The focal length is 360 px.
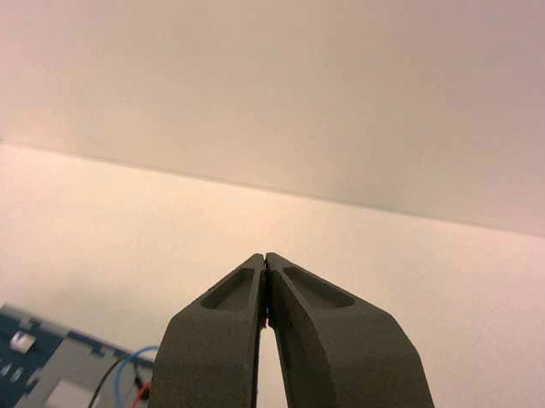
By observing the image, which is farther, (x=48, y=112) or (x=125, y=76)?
(x=48, y=112)

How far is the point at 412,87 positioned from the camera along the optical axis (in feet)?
1.65

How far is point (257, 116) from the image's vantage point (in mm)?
591

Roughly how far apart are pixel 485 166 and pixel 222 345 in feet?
1.93

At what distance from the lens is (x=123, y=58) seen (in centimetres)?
57.8

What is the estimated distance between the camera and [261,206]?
66.4 centimetres

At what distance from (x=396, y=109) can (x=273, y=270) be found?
471 mm

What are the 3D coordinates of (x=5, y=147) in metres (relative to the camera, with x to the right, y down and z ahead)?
(-0.628, -0.134, 0.800)

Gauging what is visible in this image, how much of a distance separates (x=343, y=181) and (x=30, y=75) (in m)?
0.62

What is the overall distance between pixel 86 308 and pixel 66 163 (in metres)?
0.39

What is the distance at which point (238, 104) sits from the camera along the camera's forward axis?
584 millimetres

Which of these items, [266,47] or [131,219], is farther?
[131,219]

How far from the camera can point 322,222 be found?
2.090 feet

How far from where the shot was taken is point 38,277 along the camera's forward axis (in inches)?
21.32

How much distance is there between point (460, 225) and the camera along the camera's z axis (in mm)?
634

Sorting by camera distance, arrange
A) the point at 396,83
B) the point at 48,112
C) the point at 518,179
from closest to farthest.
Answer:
the point at 396,83, the point at 518,179, the point at 48,112

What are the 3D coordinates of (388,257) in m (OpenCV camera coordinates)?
(0.181, 0.084, 0.584)

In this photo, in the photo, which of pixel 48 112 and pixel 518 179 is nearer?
pixel 518 179

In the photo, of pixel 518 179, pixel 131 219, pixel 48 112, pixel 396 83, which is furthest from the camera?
pixel 48 112

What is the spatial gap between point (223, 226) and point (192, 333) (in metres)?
0.56

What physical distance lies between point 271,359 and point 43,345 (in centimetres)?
26.6

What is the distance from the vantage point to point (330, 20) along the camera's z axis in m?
0.47

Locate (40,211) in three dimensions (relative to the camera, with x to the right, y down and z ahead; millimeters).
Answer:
(-437, 14, 647)
